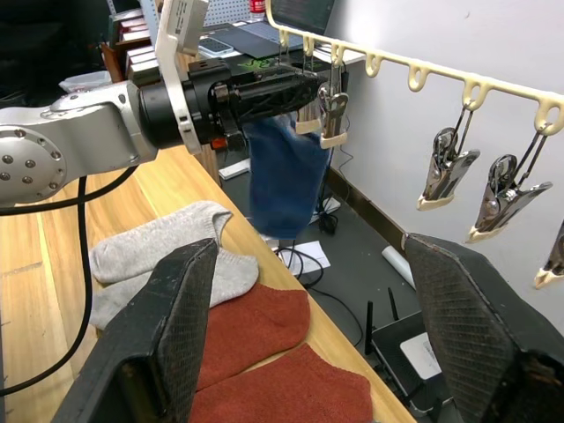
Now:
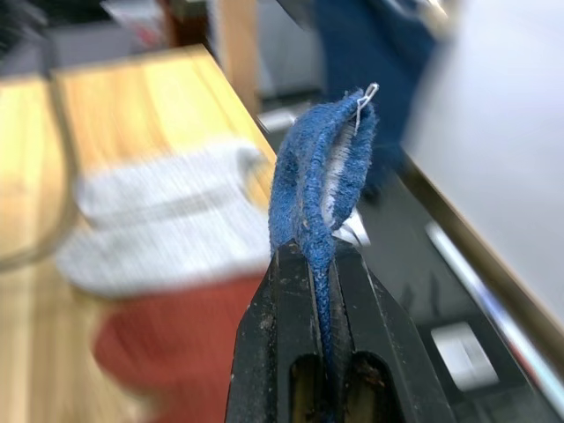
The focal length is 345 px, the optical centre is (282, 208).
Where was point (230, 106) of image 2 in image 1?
[195, 173]
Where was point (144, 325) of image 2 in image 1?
hidden
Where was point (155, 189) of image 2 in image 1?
[148, 248]
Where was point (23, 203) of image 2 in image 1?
[40, 274]
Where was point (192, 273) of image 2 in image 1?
hidden
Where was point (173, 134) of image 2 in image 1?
[153, 202]
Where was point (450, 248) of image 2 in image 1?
[401, 262]
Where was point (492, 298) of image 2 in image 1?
hidden
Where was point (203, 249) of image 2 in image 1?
hidden
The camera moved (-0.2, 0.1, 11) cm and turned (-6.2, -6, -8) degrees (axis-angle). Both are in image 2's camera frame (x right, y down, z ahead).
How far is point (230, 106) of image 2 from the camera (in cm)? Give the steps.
Match in image 1: (195, 173)
Lens distortion: small
With the camera's turn undone = (195, 173) rotated by (6.2, 6, 8) degrees = (240, 127)
Parallax in y = 127 - 106 = 21 px
Pixels from centre = 127 - 208 = -81 px
Depth = (focal length * move down - pixels from centre * move ahead) / parallax = (345 * 0.1 - (-81) * 11) / 21 = (34.5 - (-891)) / 21 = 925.5 / 21 = 44.1 cm
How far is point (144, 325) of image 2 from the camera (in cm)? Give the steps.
Match in image 1: hidden, so can't triangulate
Estimated depth ≈ 23.0 cm
